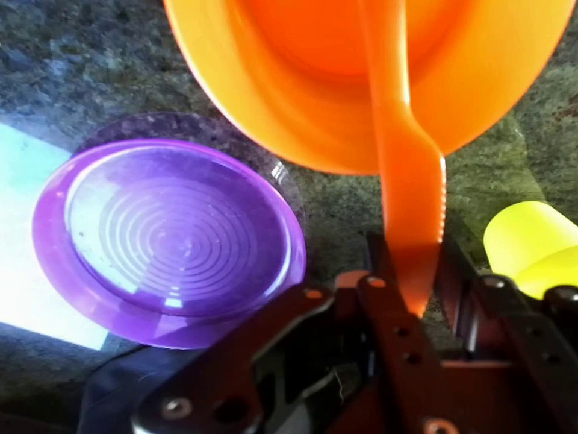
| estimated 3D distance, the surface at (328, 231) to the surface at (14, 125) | 21 cm |
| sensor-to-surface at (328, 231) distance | 33 cm |
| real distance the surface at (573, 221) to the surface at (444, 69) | 23 cm |
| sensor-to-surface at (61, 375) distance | 43 cm |
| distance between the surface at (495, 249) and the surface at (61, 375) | 40 cm |
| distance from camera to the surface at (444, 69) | 17 cm |
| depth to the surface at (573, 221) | 32 cm |
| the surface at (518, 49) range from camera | 14 cm |
